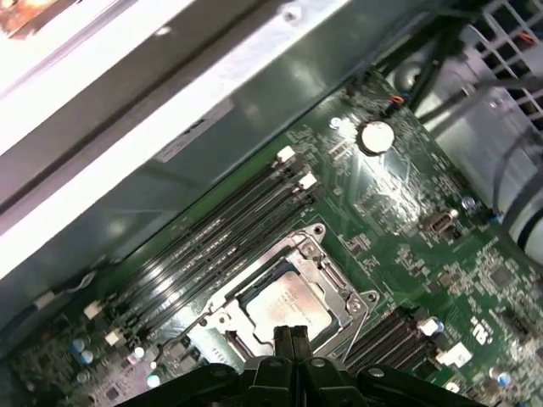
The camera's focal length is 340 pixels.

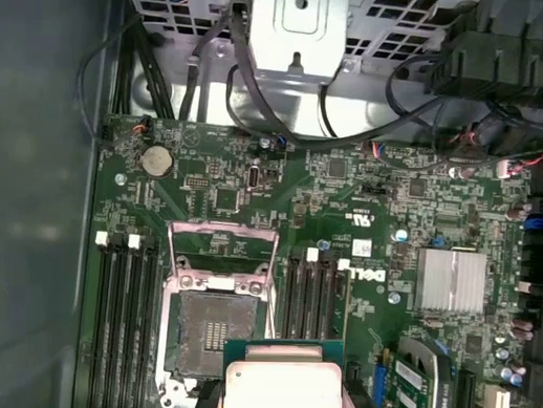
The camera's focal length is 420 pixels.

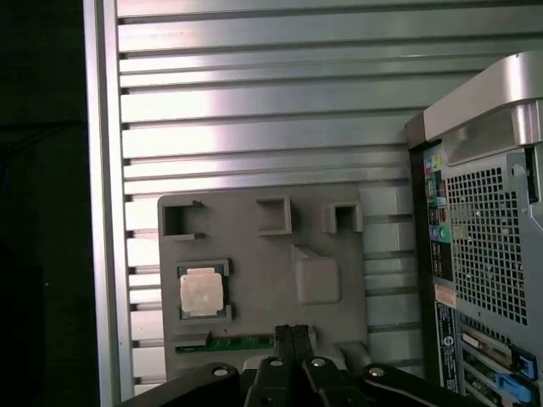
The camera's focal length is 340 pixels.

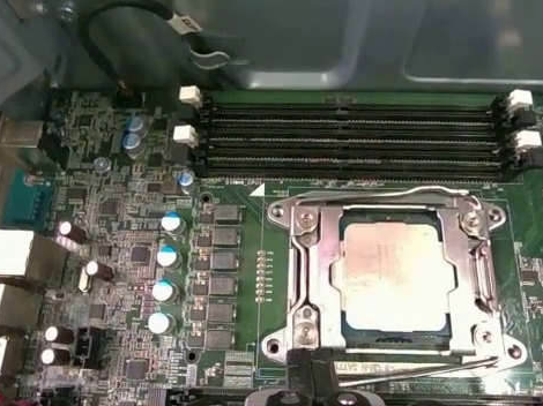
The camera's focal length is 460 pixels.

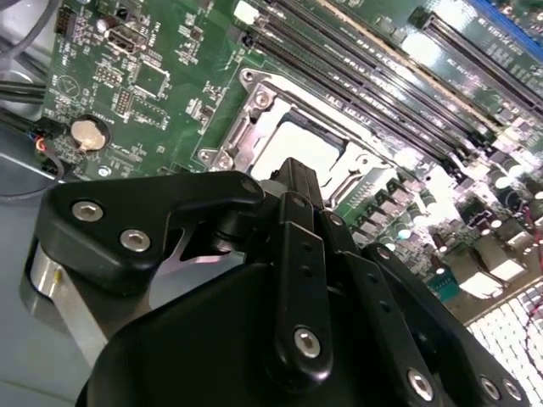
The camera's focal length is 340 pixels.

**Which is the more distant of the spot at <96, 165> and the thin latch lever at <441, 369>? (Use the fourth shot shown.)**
the spot at <96, 165>

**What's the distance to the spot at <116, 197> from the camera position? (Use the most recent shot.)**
around 3.3 in

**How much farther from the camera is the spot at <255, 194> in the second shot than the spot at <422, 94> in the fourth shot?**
2.7 in

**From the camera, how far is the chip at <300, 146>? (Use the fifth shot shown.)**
around 7.6 in

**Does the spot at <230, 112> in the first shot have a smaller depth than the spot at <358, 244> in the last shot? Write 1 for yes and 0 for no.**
1

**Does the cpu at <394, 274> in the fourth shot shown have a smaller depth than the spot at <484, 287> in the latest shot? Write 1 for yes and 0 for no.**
1

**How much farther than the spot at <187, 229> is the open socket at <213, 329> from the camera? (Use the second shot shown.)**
around 1.8 in

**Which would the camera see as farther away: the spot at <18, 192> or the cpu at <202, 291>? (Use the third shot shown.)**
the spot at <18, 192>

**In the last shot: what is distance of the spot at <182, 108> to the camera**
around 7.6 in

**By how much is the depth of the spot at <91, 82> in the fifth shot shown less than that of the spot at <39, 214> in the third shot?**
39.3 in

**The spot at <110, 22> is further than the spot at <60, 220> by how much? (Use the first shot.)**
around 6.3 in

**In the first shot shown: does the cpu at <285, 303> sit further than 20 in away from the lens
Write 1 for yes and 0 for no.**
0

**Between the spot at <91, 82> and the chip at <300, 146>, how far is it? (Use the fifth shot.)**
around 4.9 in

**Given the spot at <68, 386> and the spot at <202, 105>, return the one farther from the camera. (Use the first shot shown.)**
the spot at <68, 386>

